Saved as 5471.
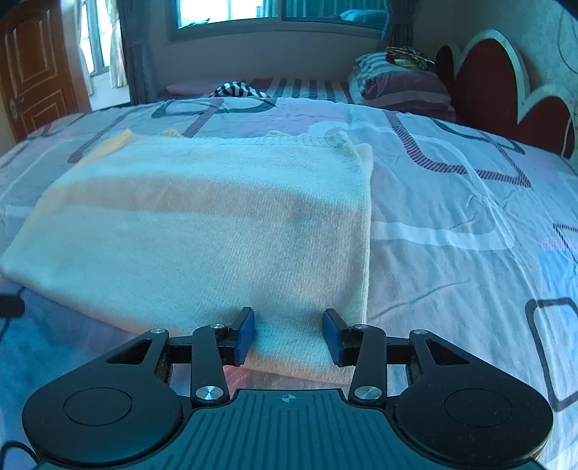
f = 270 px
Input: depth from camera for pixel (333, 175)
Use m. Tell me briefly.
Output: 0.24 m, roughly.
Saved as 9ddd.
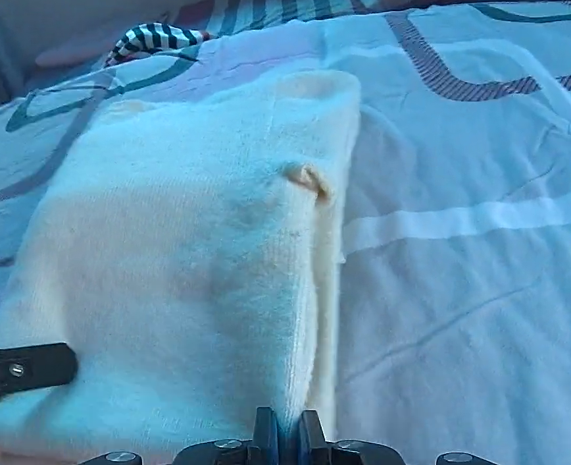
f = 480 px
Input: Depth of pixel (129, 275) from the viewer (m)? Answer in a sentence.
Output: The camera is 0.21 m from pixel (129, 275).
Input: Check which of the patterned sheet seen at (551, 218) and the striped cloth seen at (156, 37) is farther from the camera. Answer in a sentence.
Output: It's the striped cloth.
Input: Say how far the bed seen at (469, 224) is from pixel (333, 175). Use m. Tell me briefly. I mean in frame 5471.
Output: Just about 0.15 m.
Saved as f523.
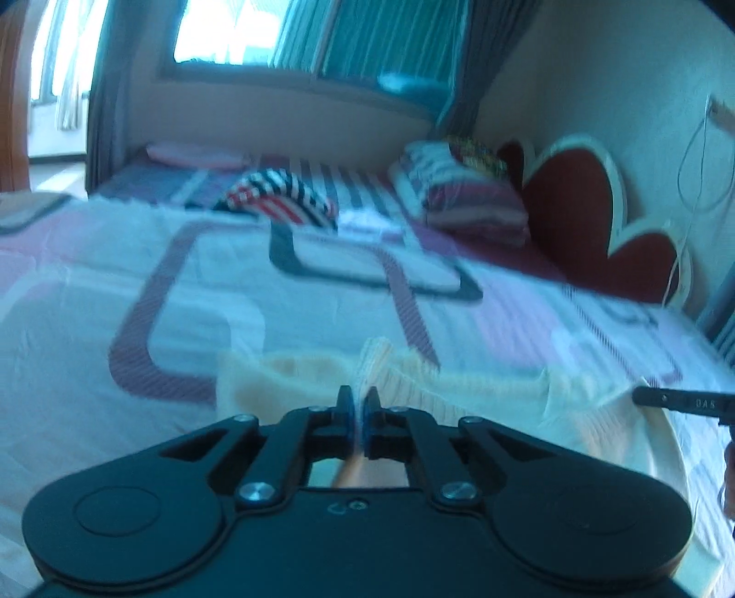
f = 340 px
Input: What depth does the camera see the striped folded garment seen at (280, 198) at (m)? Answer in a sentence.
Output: I'd say 0.78 m.
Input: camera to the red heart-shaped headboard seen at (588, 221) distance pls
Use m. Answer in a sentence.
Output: Its depth is about 1.17 m.
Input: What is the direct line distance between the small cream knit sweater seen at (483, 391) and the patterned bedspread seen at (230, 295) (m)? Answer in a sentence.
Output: It comes to 0.22 m.
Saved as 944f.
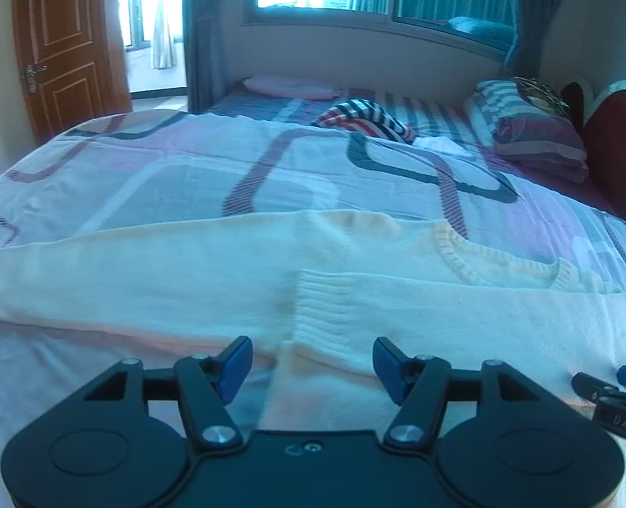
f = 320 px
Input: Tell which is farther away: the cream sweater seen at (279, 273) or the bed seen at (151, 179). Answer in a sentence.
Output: The bed is the farther one.
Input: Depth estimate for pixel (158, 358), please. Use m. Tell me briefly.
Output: Depth: 0.19 m.
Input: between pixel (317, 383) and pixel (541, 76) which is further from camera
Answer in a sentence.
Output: I'd go with pixel (541, 76).
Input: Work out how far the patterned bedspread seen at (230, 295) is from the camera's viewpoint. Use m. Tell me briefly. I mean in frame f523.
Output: About 0.28 m.
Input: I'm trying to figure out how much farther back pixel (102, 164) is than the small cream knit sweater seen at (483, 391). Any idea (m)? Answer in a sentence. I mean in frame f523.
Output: I'd say 1.02 m.
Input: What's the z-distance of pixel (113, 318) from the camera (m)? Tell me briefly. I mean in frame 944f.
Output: Maybe 0.20 m.
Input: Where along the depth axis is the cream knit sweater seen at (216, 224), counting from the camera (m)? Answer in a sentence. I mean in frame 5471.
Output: Its depth is about 0.20 m.
